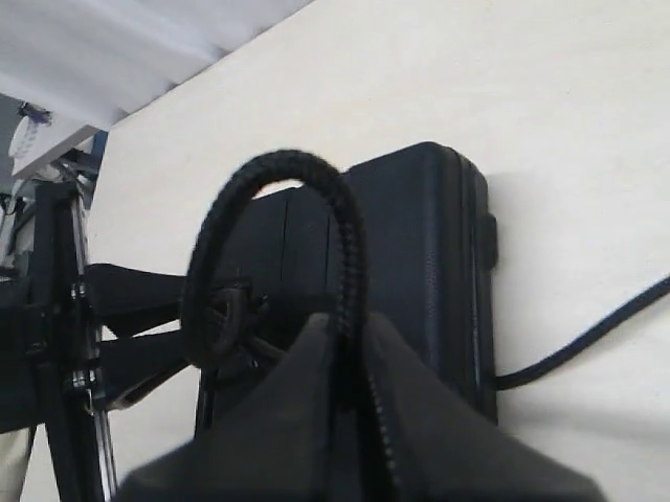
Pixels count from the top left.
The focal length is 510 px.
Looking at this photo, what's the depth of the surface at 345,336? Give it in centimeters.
10.5 cm
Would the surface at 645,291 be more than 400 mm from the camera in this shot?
no
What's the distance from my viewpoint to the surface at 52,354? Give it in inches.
8.6 in
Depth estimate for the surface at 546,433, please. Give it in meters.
0.250 m
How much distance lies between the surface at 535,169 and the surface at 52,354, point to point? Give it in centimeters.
25.8 cm
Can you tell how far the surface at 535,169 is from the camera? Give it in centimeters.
29.3 cm
